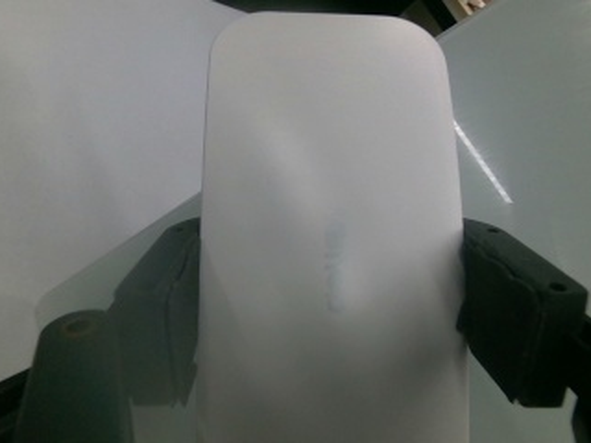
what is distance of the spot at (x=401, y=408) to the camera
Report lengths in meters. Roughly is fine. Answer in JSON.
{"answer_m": 0.08}
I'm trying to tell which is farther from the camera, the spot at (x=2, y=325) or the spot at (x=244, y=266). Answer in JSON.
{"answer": "spot at (x=2, y=325)"}
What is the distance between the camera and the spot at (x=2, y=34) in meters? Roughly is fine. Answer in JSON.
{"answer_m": 0.25}
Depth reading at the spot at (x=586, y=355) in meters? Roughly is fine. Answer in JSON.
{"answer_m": 0.06}
